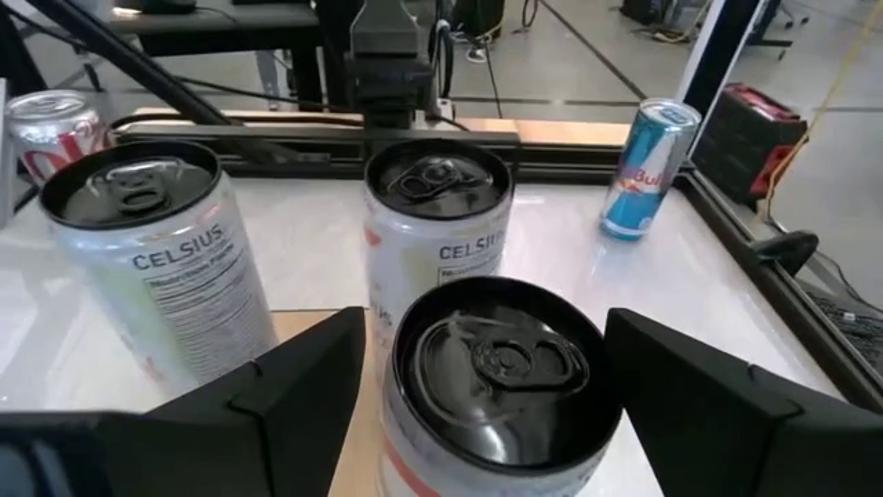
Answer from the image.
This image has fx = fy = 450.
If I put my fingers on the left side of the black-topped can near (140, 202), from the camera's view, are they between the black-topped can near (140, 202) and the blue-tabbed can near (667, 119)?
No
With one ping from a sonar on the camera, would it pick up the echo off the dark-topped can near (439, 184) before the one off the blue-tabbed can near (667, 119)?
Yes
In a mirrored, selfie-style preview of this shot, which way from the dark-topped can near (439, 184) is the blue-tabbed can near (667, 119): left or right?
Left
If you average the pixel positions of the dark-topped can near (439, 184) and the black-topped can near (140, 202), is the result to the right or left of the dark-topped can near (439, 184)?
Left
